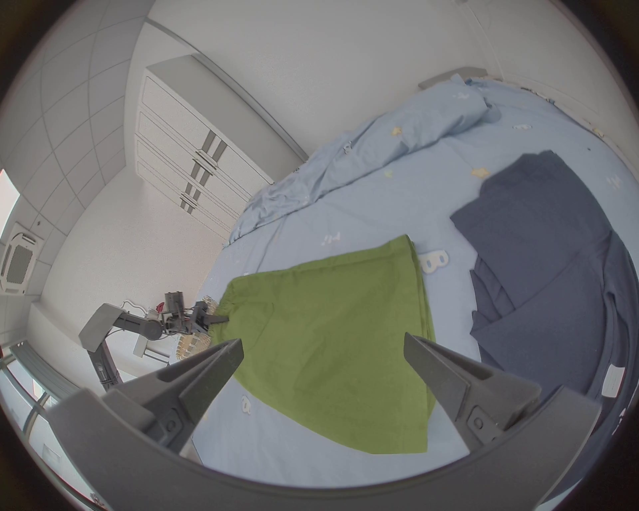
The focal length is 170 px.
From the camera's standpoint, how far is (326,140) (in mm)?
1369

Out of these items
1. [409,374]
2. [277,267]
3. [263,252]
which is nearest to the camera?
[409,374]

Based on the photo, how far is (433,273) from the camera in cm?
20.4

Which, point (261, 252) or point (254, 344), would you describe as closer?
point (254, 344)

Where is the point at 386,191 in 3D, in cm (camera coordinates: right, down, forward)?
(15.8, -15.0, 36.8)

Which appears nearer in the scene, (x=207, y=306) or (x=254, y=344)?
(x=254, y=344)

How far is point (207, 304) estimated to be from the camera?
0.526m

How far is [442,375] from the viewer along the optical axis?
51 millimetres

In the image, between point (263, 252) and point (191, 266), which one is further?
point (191, 266)

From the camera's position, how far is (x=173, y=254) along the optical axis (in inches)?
88.19

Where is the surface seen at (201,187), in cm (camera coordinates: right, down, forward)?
(-122.7, -72.1, 152.9)

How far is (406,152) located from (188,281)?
3368 mm

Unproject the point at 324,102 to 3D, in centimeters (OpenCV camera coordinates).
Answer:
(4.9, -121.2, 108.1)

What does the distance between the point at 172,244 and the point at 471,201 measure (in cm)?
319.0

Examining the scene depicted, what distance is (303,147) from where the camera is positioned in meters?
1.492

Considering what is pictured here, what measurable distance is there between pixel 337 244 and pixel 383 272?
0.151 m

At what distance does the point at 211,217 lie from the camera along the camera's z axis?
1964mm

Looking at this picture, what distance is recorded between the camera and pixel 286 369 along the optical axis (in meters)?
0.235

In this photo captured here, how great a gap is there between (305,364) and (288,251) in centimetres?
33.8

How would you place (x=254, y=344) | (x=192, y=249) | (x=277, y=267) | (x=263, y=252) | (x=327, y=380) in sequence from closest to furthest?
1. (x=327, y=380)
2. (x=254, y=344)
3. (x=277, y=267)
4. (x=263, y=252)
5. (x=192, y=249)

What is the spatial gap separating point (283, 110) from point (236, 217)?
4.004 ft

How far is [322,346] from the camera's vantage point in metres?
0.226

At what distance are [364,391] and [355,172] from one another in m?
0.520
